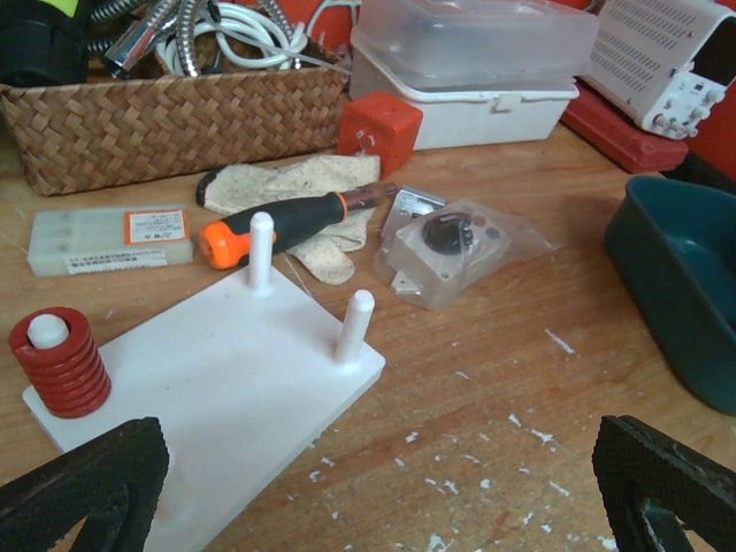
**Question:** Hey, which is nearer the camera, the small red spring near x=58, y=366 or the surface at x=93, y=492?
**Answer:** the surface at x=93, y=492

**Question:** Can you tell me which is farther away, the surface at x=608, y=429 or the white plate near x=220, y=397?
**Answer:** The farther one is the white plate near x=220, y=397.

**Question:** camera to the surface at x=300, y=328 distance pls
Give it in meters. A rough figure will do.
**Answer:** The depth is 0.29 meters.

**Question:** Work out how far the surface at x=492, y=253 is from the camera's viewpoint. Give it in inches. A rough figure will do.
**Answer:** About 14 inches from the camera.

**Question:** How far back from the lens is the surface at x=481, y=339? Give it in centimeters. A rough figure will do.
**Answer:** Approximately 34 centimeters.

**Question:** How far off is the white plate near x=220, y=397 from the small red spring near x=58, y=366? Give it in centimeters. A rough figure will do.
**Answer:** roughly 8 centimeters

